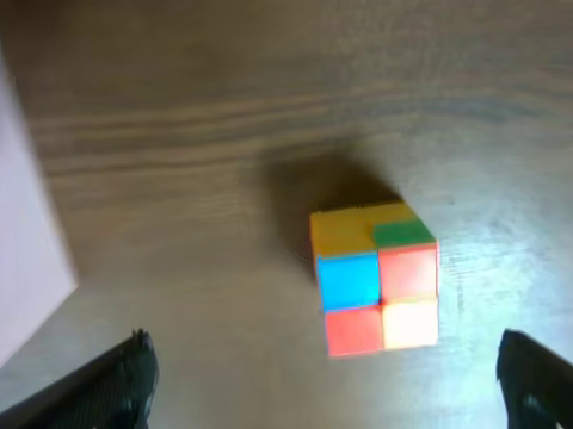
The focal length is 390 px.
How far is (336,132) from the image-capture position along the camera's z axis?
187mm

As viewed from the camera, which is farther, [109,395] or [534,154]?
[534,154]

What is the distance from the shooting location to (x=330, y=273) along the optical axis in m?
0.159

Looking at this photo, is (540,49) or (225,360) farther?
(225,360)

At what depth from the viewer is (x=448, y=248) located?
209 mm

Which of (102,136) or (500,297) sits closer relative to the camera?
(102,136)

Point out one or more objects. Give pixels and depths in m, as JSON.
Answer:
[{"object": "multicoloured cube", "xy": [375, 280], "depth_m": 0.160}]

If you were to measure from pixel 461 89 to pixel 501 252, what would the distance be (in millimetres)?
95

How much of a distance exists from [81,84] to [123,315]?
125mm

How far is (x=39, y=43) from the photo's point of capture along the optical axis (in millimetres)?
175

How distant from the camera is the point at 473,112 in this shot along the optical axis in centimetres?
18.1

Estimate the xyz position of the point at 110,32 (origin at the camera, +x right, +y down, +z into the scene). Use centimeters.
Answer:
(-7.6, -7.9, 17.3)

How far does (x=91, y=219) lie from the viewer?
20.5cm

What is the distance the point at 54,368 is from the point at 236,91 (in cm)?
19.8

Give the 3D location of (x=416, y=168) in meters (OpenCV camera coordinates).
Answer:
(0.066, -0.023, 0.192)

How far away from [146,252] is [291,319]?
0.089m

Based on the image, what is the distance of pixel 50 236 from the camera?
196 millimetres

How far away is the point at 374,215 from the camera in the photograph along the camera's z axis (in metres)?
0.188
